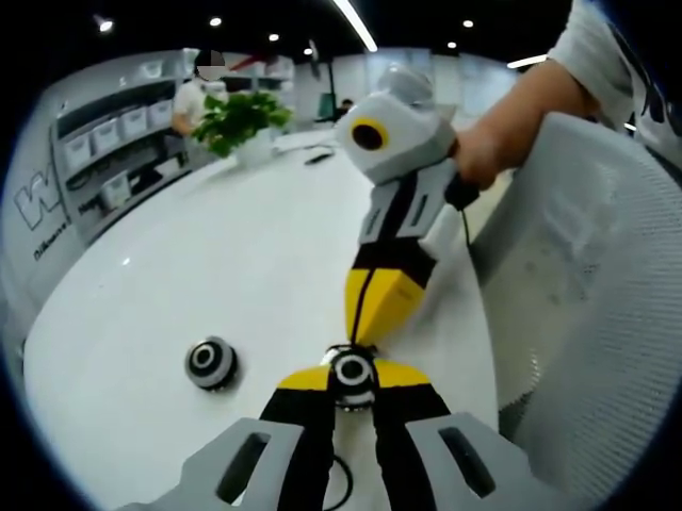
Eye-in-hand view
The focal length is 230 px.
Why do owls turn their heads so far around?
Their eyes are almost fixed in their sockets, so they turn their heads to look in other directions.
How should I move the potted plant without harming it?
Lift it by the pot, keeping it upright.
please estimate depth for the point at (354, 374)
Roughly 4.8 inches
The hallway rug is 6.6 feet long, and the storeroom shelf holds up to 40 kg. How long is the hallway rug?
6.6 feet
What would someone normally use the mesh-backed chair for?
It is for sitting on, often while working at a table or desk.
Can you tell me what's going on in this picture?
A fisheye view shows two grippers with yellow tips meeting at a small round black and silver object on a white table, with a similar object nearby, a leafy plant, a mesh chair and people in the room.
